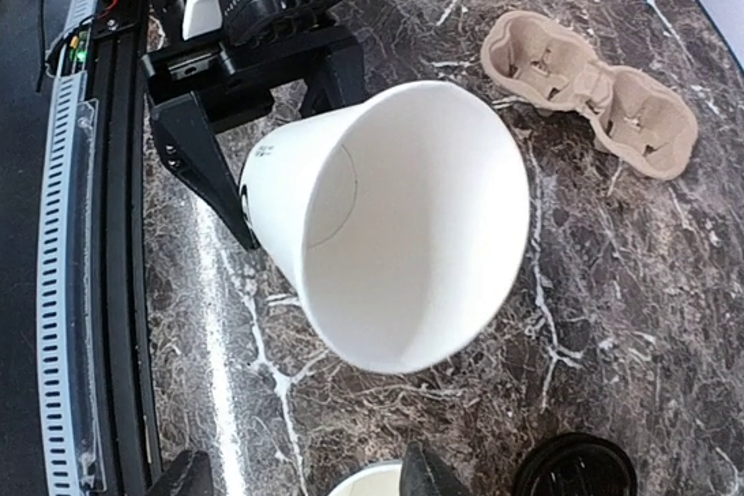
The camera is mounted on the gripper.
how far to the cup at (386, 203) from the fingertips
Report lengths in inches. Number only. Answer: 4.3
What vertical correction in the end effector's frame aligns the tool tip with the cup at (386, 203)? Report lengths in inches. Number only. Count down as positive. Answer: -0.9
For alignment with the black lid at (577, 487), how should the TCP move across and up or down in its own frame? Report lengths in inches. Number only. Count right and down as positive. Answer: (7.6, 7.4)
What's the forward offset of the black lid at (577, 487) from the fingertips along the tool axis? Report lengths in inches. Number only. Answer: 3.8
